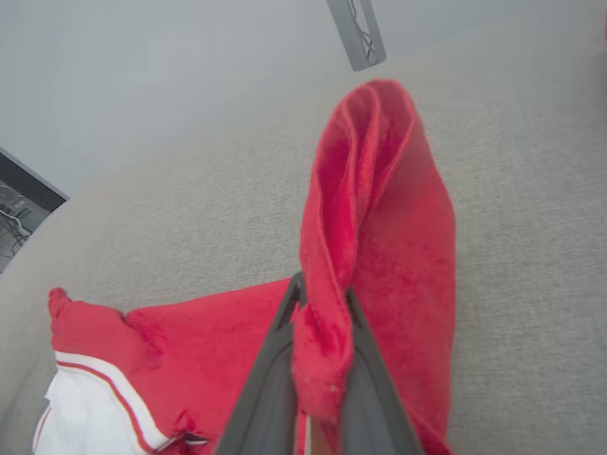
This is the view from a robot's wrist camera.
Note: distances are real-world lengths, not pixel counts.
A straight line from pixel (41, 384) to pixel (102, 329) would be 12.9 cm long.
As for pixel (581, 79) and pixel (158, 299), the farther away is pixel (158, 299).
Comparing pixel (100, 43) and pixel (127, 402), the more distant object is pixel (100, 43).
Measured in 3D, the distance from pixel (100, 43) to pixel (158, 299) is 66.9 cm.
Pixel (39, 334) is at a depth of 35.1 cm.
Looking through the camera, pixel (102, 329) is about 24.1 cm away.
